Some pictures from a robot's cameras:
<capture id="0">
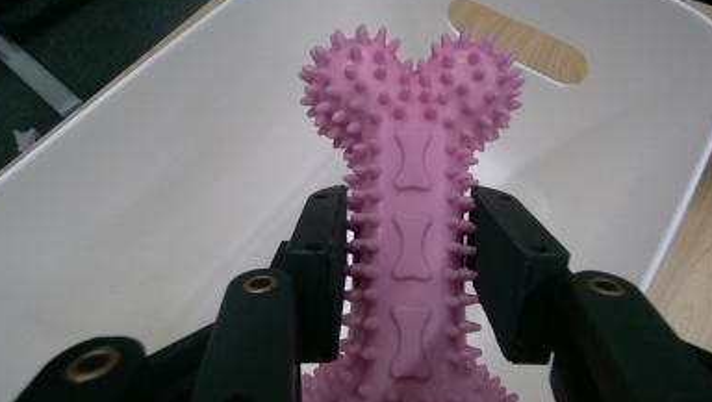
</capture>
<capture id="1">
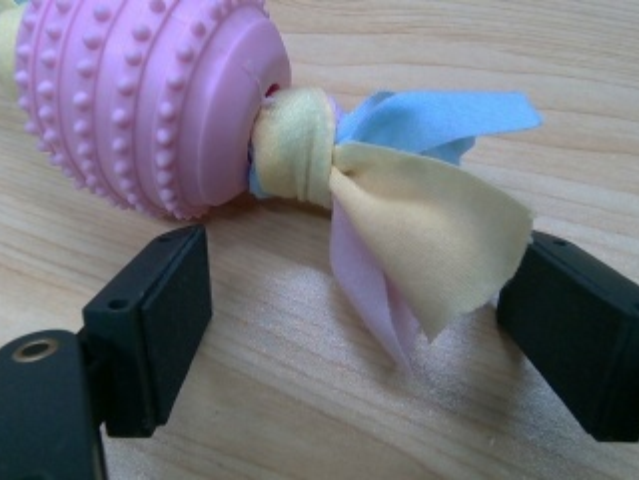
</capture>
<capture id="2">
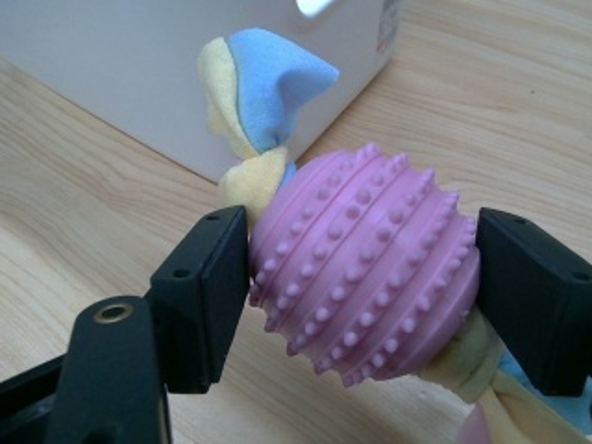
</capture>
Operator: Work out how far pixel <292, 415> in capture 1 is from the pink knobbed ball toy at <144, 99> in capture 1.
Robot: 68 mm
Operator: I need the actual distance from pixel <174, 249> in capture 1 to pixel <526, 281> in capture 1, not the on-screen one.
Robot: 65 mm
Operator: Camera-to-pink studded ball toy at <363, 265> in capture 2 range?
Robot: 69 mm
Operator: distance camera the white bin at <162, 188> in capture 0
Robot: 197 mm
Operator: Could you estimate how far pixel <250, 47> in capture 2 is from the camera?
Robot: 89 mm
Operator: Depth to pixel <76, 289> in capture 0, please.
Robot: 181 mm
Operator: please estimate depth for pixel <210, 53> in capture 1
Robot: 76 mm
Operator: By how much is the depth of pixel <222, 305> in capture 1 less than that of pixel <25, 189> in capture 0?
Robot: 42 mm
